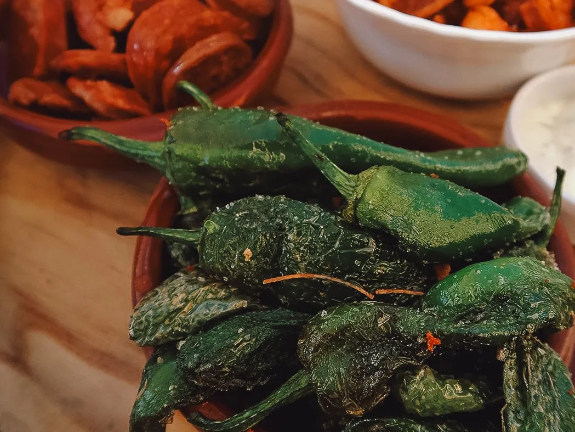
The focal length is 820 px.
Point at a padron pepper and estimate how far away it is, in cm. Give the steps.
Location: (277, 160)
Edges: (62, 134), (525, 167)
Span in the image = sqrt((525 - 62)^2 + (167 - 134)^2) = 464 px
True span ≈ 13.5 cm
Depth = focal length * true span / span in the image = 820 * 13.5 / 464 = 23.9 cm
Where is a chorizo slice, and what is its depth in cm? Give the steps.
Location: (170, 39)
Edges: (129, 76), (208, 7)
Span in the image = sqrt((208 - 129)^2 + (76 - 7)^2) = 105 px
True span ≈ 3.5 cm
Depth = focal length * true span / span in the image = 820 * 3.5 / 105 = 27.3 cm
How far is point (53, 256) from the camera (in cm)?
28.6
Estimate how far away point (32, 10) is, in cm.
28.7
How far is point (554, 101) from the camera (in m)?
0.313
